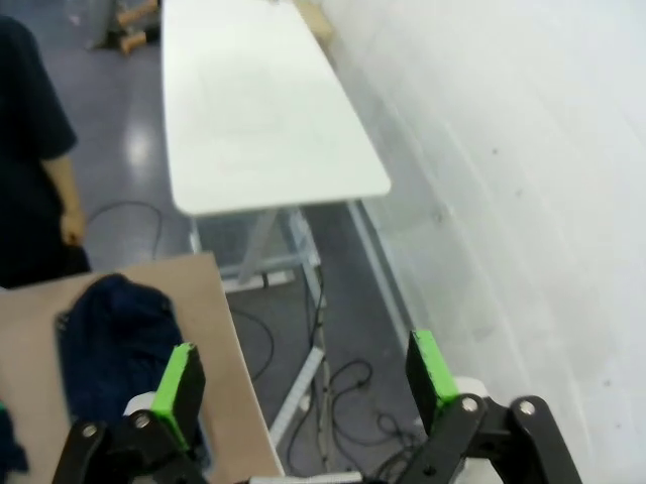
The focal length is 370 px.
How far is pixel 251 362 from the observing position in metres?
1.516

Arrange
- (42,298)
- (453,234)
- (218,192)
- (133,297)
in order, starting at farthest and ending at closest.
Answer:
(453,234)
(218,192)
(42,298)
(133,297)

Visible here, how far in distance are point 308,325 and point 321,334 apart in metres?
0.074

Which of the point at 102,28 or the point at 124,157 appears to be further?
the point at 102,28

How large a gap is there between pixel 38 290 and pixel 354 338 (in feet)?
4.546

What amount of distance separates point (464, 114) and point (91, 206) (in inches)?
68.71

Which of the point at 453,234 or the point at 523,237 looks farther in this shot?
the point at 453,234

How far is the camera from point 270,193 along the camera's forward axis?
87.2cm

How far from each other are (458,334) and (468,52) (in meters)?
1.149

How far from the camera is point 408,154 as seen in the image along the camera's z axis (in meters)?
1.616

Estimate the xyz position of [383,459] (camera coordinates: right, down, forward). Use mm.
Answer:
(274, 949, 1477)

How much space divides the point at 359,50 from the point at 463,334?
153.1 cm

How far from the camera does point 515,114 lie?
41.31 inches

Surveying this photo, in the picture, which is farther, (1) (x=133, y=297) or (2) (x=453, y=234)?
(2) (x=453, y=234)

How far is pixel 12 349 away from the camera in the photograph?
0.517 meters

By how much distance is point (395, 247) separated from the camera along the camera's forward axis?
6.012 feet

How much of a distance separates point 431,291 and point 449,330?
196 mm

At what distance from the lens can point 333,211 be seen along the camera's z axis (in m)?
2.018

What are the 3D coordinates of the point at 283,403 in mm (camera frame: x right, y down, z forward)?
(-171, 653, 1477)

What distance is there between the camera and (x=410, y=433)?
1570 millimetres

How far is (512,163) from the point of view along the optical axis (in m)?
1.107

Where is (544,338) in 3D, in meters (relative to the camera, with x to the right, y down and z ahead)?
(0.761, 0.298, 1.077)

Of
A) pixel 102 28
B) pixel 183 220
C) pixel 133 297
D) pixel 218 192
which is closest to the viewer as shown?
pixel 133 297
